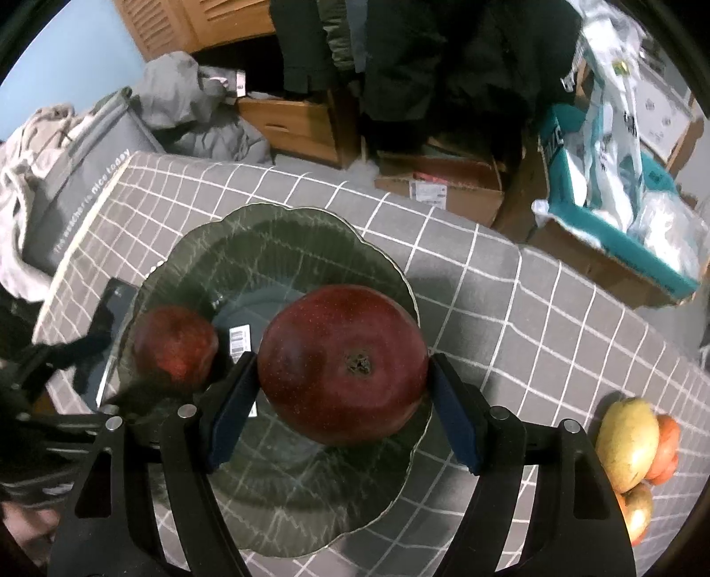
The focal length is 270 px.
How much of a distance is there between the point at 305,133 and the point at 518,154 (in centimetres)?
52.7

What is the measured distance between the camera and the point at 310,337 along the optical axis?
0.297ft

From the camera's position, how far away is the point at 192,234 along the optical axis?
199 mm

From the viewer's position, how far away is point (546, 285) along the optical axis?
16.6 centimetres

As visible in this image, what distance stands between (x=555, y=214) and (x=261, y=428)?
1.279ft

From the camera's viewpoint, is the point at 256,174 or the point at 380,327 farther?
the point at 256,174

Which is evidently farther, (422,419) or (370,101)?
(370,101)

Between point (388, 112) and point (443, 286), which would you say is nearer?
point (443, 286)

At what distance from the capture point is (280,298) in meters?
0.21

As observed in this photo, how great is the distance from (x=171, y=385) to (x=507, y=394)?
0.699 feet

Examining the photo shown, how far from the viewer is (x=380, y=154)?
0.59 metres

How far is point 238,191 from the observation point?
0.25 meters

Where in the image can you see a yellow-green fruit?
[628, 444]

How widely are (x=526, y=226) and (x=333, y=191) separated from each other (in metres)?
0.31

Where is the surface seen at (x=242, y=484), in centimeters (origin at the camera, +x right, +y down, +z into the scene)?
(-7.9, 15.5, 16.3)

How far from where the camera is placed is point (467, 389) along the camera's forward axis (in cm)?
8.2

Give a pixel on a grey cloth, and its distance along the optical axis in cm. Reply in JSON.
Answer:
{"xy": [555, 311], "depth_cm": 16.1}

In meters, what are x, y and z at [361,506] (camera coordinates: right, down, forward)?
(0.011, 0.140, 0.134)

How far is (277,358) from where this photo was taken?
9.3 cm
